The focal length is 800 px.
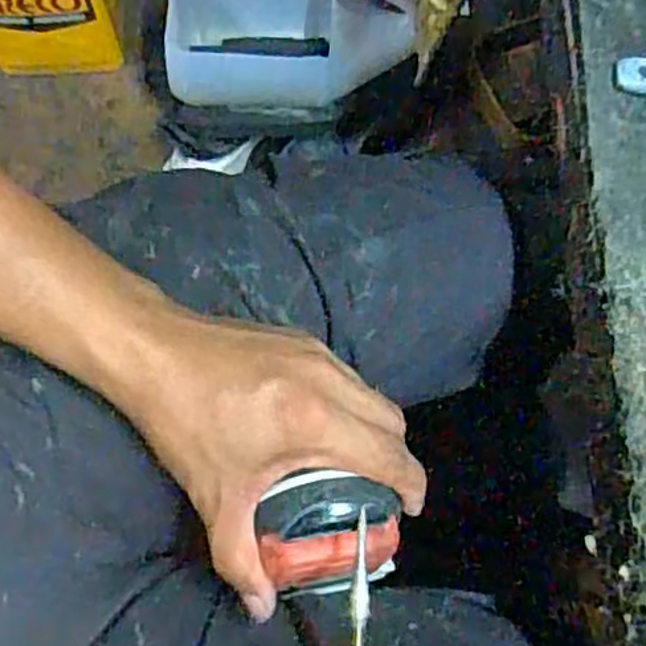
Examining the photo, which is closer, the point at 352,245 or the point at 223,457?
the point at 223,457

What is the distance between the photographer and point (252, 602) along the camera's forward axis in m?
0.369

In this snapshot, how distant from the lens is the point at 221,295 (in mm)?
399

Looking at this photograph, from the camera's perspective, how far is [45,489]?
0.372 m

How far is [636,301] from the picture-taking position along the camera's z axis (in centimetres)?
35.6

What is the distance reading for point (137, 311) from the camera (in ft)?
1.160

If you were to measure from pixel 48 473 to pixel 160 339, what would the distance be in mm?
88

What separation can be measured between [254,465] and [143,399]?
5.5 centimetres

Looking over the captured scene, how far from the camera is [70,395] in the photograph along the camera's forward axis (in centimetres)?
37.8

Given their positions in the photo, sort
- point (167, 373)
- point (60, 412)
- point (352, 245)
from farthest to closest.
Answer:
point (352, 245)
point (60, 412)
point (167, 373)

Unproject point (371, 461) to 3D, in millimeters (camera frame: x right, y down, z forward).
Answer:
(21, 60, 346)

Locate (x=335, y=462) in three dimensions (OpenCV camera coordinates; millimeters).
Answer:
(5, 60, 346)

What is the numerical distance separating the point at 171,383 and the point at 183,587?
111 millimetres

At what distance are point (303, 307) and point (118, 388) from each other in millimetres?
106

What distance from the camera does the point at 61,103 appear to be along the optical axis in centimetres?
100.5

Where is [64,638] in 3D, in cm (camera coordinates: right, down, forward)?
(-11.6, 14.1, 35.7)

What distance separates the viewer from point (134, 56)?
955 mm

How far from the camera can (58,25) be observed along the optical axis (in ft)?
3.002

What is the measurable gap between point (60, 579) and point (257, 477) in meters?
0.107

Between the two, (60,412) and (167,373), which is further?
(60,412)

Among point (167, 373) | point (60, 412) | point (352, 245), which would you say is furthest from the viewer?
point (352, 245)

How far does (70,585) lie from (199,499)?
0.074 meters
